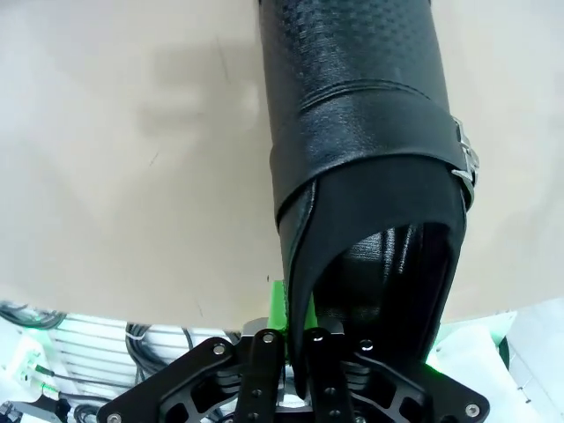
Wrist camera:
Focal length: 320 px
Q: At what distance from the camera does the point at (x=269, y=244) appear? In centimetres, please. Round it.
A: 20
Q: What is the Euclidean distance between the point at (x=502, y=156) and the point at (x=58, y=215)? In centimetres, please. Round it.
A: 31
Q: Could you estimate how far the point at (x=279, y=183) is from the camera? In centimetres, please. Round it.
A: 11
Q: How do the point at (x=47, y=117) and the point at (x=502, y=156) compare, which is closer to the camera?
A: point at (x=47, y=117)
